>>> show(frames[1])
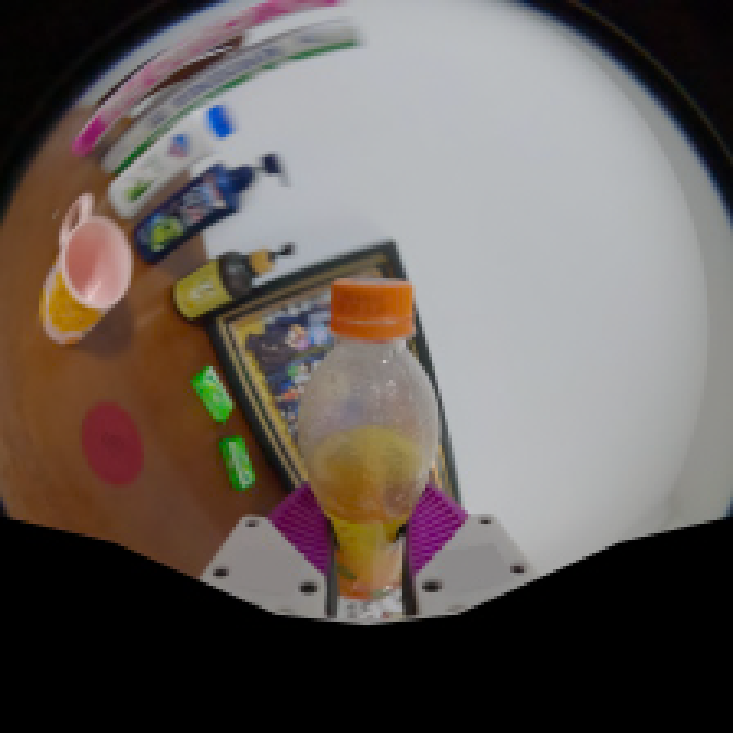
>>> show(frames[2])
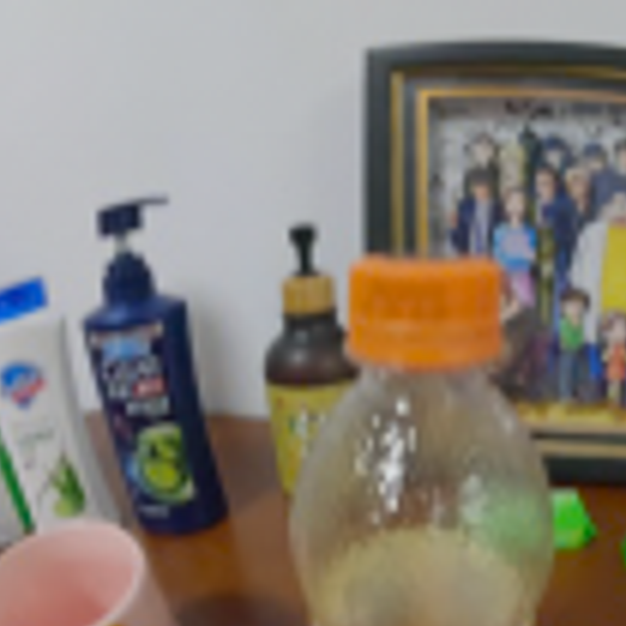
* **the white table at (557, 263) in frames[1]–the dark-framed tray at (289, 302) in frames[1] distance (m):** 0.547
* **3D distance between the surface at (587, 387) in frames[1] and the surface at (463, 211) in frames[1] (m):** 0.526
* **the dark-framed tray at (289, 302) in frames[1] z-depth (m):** 0.455
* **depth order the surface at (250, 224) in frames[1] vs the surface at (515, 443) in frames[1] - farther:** surface at (515, 443) in frames[1]
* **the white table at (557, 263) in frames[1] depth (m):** 0.481
